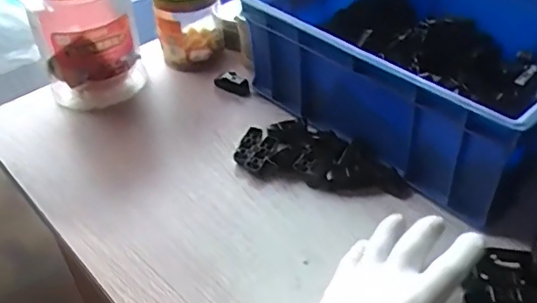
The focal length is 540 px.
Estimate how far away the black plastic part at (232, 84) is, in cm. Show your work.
Edges: (214, 79), (250, 95)
True size: about 4.9 cm
Size in the image = sqrt((250 - 214)^2 + (95 - 79)^2) = 39 px
Distance from the camera = focal length * true size / size in the image = 540 * 4.9 / 39 = 67.8 cm
